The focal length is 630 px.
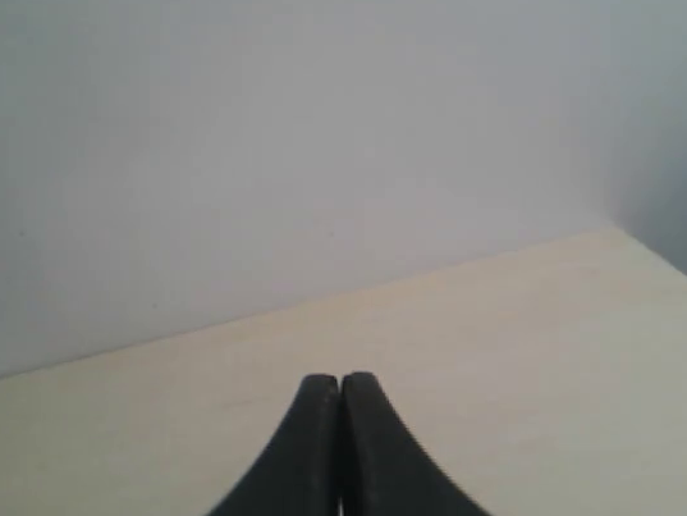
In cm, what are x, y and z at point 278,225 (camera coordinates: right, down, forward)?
(-7.0, -3.4, 67.0)

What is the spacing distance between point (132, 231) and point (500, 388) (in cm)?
39.0

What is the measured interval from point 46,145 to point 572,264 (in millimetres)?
552

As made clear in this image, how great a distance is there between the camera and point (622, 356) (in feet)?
1.86

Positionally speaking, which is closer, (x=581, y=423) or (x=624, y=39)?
(x=581, y=423)

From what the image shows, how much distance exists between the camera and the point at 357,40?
58.7cm

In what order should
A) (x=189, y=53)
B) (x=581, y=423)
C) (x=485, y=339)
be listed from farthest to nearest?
(x=485, y=339)
(x=189, y=53)
(x=581, y=423)

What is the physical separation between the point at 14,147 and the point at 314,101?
0.28 metres

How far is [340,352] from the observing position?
0.64 metres

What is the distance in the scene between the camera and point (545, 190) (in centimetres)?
70.9

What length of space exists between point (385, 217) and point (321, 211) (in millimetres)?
72

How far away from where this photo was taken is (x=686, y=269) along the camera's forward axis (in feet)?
2.65

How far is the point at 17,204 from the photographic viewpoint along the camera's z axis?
1.990 ft

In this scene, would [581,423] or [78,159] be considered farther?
[78,159]

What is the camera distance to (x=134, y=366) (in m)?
0.68

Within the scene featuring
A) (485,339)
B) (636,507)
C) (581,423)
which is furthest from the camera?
(485,339)

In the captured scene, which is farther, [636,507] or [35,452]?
[35,452]

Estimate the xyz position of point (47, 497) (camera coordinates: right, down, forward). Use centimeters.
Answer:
(-25.0, 20.2, 53.7)

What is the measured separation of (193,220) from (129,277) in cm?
9.5

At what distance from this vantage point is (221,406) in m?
0.60

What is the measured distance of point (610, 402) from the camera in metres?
0.53

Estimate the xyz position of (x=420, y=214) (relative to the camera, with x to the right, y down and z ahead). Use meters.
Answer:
(0.085, -0.048, 0.695)

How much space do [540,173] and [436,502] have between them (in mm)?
665
